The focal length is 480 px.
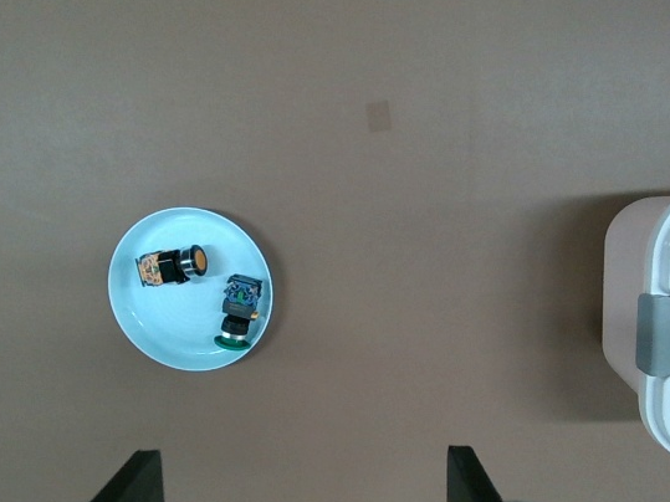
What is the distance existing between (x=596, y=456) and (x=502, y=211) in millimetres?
305

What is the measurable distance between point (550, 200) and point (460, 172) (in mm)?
98

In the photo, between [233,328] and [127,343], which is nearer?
[233,328]

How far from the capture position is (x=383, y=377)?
0.54 metres

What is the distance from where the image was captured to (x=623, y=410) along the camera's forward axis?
20.76 inches

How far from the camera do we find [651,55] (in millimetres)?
477

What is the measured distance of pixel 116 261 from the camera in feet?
1.74

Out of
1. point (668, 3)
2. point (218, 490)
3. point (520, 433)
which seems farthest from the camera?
point (218, 490)

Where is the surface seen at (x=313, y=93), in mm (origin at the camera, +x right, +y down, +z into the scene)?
(-22, -162, 507)

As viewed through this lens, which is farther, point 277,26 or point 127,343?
point 127,343

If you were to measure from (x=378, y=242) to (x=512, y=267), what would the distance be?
0.481 ft

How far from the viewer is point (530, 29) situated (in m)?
0.48

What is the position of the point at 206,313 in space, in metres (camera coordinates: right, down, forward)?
(-0.146, 0.072, 0.545)

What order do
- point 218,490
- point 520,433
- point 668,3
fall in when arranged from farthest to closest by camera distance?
1. point 218,490
2. point 520,433
3. point 668,3

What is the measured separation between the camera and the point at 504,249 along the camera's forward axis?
1.684 ft

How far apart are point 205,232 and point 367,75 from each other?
9.43 inches

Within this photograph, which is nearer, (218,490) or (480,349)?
(480,349)

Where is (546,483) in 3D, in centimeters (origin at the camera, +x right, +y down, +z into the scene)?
(24.8, 27.3, 54.6)

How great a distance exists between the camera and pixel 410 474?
55.7 centimetres

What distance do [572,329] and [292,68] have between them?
1.341 ft

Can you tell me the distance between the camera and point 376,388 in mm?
546

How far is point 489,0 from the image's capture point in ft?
1.58

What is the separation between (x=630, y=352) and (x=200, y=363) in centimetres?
43.1
